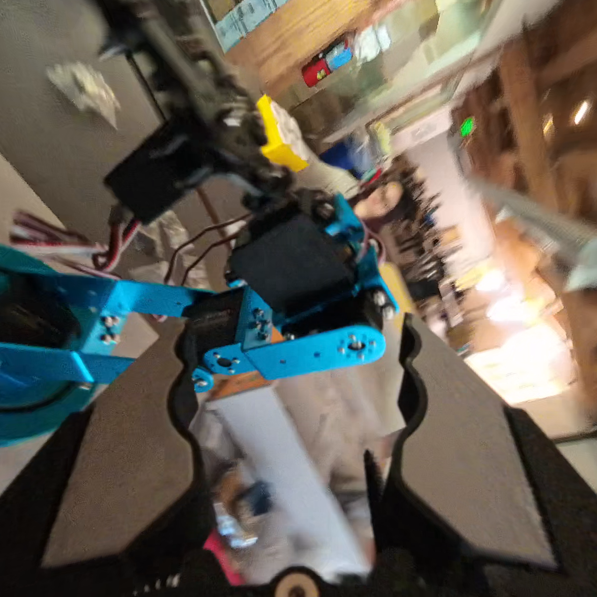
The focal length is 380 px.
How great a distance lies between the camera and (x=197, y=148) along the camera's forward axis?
0.399 ft

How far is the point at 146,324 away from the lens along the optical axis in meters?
0.41

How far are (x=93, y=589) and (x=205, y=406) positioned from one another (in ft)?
1.36

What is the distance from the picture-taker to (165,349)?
109 millimetres

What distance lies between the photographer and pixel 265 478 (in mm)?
474

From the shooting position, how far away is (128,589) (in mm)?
55

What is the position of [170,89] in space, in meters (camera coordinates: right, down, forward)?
(-0.036, -0.056, 0.117)

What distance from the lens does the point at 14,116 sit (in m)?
0.38

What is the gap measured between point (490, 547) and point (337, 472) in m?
0.59

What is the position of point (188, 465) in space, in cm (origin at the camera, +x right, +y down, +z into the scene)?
(-2.2, 3.4, 7.1)

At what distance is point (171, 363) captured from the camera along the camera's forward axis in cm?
10.3

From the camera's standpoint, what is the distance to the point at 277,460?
0.46m

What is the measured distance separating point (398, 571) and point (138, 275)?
0.43 m

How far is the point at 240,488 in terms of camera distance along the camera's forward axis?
42.0 centimetres

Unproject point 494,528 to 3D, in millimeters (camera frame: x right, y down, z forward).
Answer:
(33, 39, 58)
